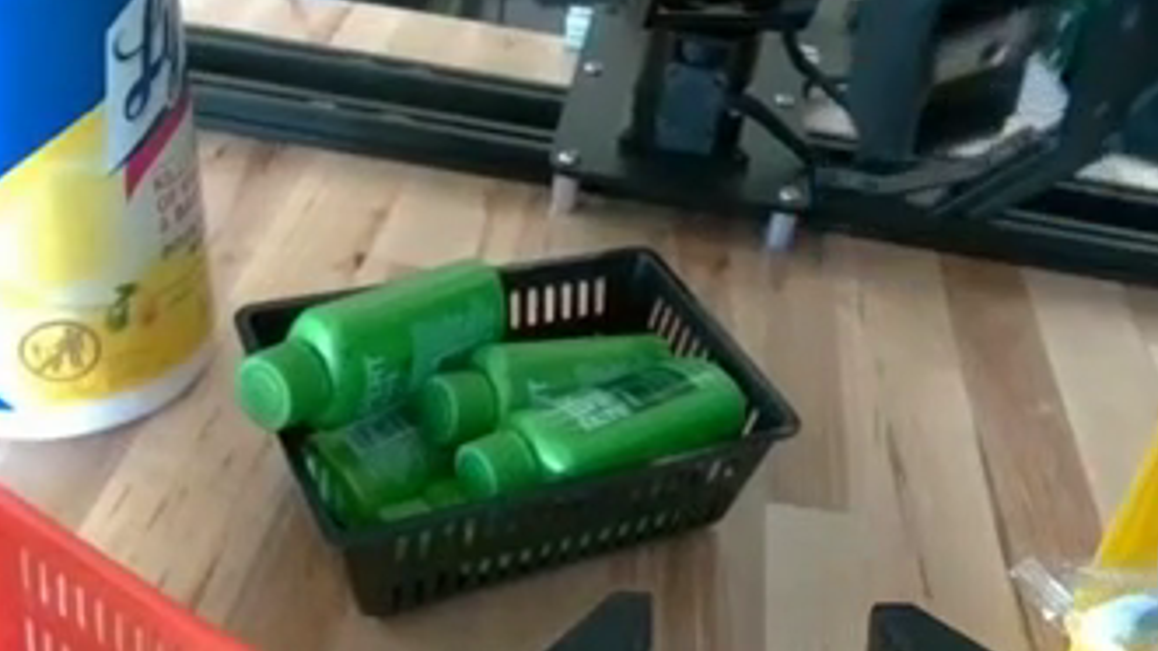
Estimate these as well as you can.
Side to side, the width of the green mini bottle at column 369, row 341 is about 35 mm.
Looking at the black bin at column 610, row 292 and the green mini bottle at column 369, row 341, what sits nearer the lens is the green mini bottle.
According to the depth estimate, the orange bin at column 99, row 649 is 292 mm from the camera.
